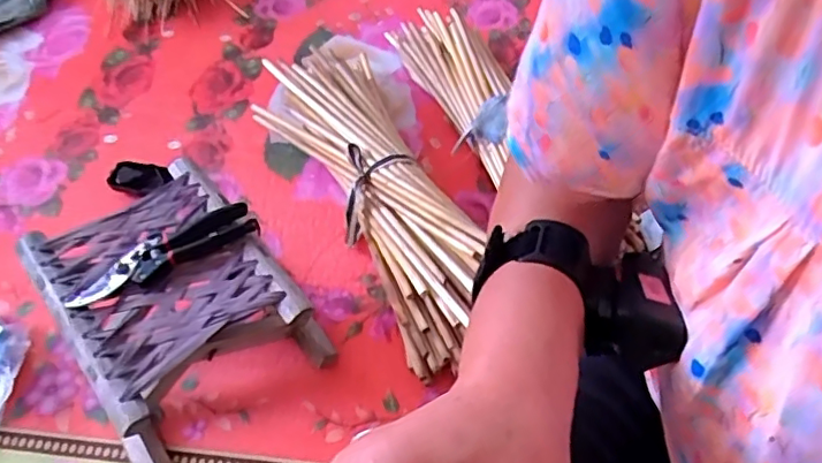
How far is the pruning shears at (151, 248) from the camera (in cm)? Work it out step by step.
Opposite edges: (65, 300), (248, 213)
Physical span across the line of sight ≈ 22.4 cm
Span in the image = √((248 - 65)² + (300 - 213)²) = 203 px
Focal length ≈ 650 px
Depth = focal length × physical span / span in the image = 650 × 22.4 / 203 = 71.7 cm
